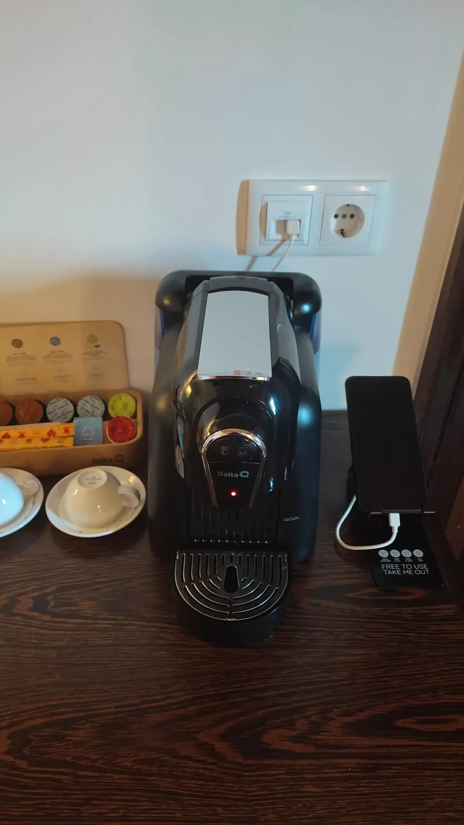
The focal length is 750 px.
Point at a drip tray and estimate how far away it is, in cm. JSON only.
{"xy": [232, 592], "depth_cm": 70.3}
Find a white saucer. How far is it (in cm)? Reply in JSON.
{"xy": [108, 529], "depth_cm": 78.1}
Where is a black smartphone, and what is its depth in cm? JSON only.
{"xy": [385, 444], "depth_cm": 77.3}
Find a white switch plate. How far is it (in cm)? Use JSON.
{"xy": [314, 216], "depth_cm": 81.8}
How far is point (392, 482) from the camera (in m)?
0.762
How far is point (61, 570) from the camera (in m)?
0.754
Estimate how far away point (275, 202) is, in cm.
80.7
